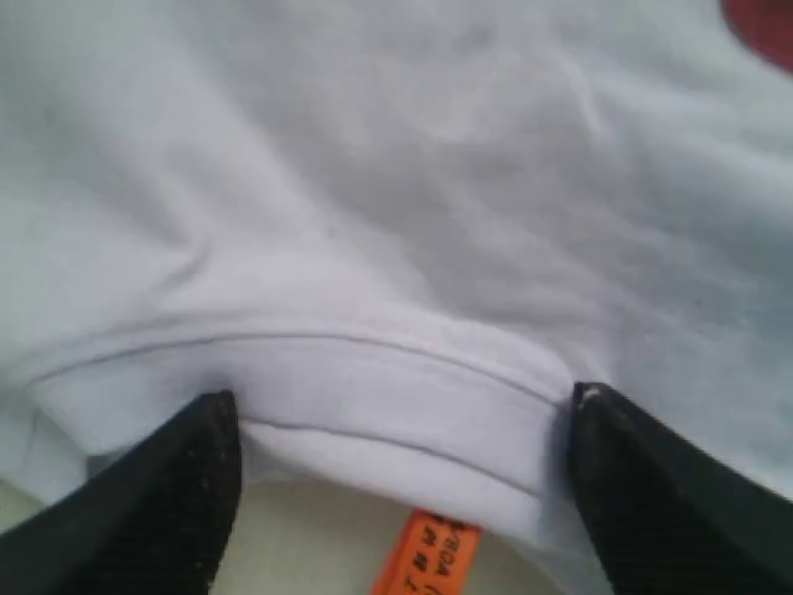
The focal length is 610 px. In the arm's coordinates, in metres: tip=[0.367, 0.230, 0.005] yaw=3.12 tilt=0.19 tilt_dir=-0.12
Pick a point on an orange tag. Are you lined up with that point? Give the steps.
Orange tag: pixel (428, 559)
Where the gripper would land: (402, 432)
Error right in the picture: about 0.007 m
Error up in the picture: about -0.026 m
Picture right, in the arm's axes = (cos(yaw), sin(yaw)) = (cos(3.12), sin(3.12)) = (-1.000, 0.022)
Picture up, in the arm's axes = (-sin(yaw), cos(yaw)) = (-0.022, -1.000)
Move = error right * picture right + error up * picture up = 0.007 * (-1.000, 0.022) + (-0.026) * (-0.022, -1.000) = (-0.006, 0.026) m
Goal = tip + move = (0.367, 0.230) + (-0.006, 0.026) = (0.361, 0.256) m
Length of the move = sqrt((-0.006)^2 + 0.026^2) = 0.027 m
Lined up (within 0.02 m)? 0.027 >= 0.02, so no
